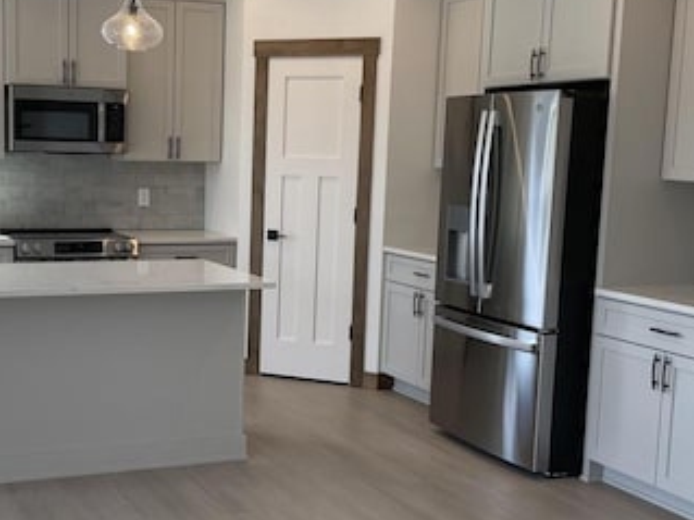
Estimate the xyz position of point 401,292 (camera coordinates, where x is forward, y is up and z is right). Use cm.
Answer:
(611, -20, 32)

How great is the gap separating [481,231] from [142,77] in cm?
276

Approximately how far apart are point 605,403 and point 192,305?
1908mm

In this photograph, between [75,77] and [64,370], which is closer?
[64,370]

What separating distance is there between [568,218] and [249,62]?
2.61 m

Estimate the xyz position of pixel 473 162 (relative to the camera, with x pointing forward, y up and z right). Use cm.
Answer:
(499, 47, 60)

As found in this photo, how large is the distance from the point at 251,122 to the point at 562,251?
252cm

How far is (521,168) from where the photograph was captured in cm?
473

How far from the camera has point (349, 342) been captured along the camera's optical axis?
640 centimetres

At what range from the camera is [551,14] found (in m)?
4.92

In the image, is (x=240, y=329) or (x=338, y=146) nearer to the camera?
(x=240, y=329)

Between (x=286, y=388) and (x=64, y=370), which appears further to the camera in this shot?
(x=286, y=388)

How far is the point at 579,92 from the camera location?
469 centimetres

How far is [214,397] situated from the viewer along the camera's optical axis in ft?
15.5

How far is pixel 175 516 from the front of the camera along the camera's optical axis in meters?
4.00

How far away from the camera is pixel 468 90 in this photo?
20.0 ft

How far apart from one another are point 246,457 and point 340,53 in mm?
2677

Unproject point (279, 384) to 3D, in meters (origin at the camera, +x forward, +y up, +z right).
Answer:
(6.36, -0.78, -0.43)

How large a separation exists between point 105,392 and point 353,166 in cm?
244

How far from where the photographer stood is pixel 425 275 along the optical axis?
19.3ft

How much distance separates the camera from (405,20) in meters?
6.14
